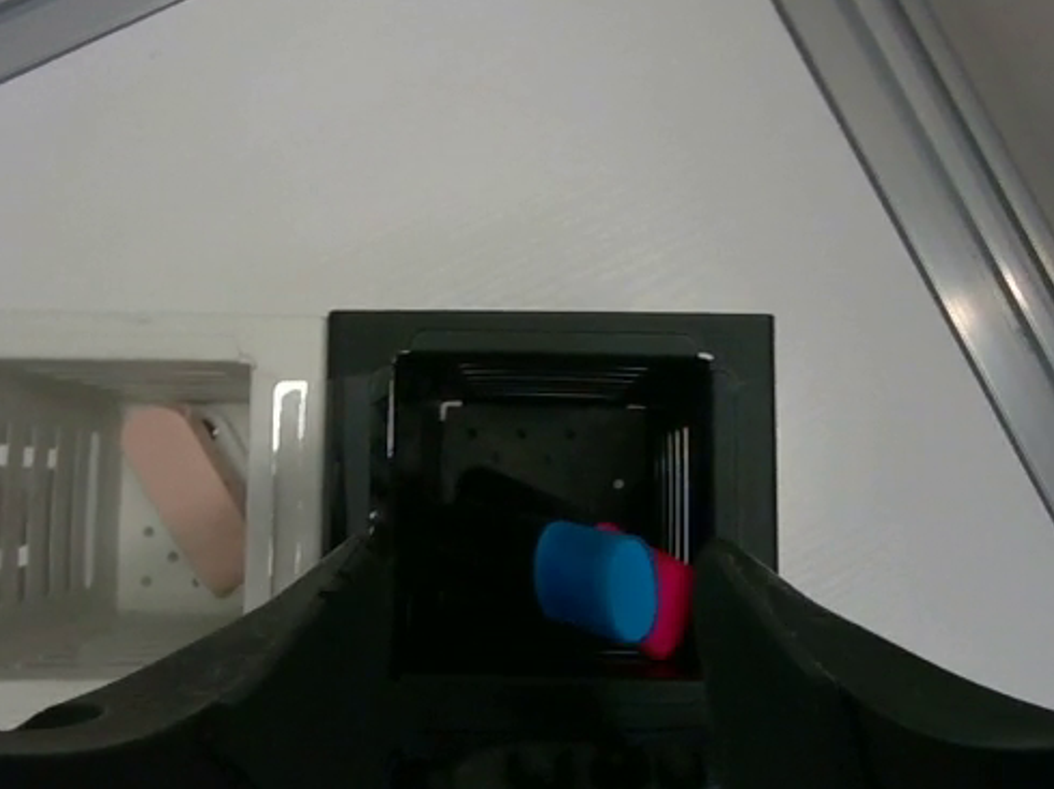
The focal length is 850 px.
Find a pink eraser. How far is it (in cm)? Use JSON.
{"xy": [196, 493], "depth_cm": 25.9}
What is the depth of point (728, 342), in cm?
20.1
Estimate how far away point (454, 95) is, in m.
0.334
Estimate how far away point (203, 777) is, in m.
0.068
